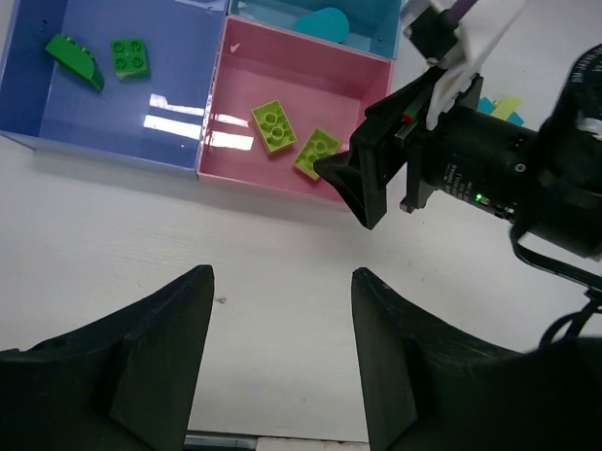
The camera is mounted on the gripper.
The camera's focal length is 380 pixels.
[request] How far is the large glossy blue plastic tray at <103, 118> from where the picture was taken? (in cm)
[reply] 38.0 centimetres
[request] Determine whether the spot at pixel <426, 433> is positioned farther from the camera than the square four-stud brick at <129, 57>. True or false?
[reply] false
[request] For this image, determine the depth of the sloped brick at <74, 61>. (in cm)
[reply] 34.7 centimetres
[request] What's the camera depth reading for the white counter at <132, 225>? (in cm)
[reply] 38.5 centimetres
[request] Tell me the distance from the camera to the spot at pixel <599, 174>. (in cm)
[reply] 18.0 centimetres
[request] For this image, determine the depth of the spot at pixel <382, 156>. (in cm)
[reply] 23.2 centimetres
